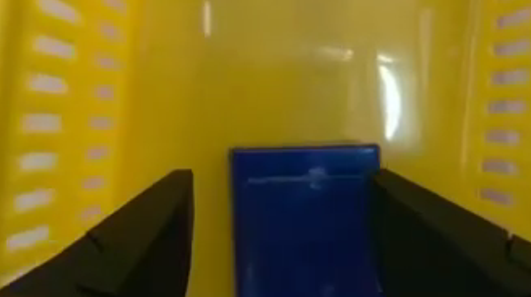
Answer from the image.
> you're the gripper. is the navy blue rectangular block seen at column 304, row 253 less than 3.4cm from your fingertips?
yes
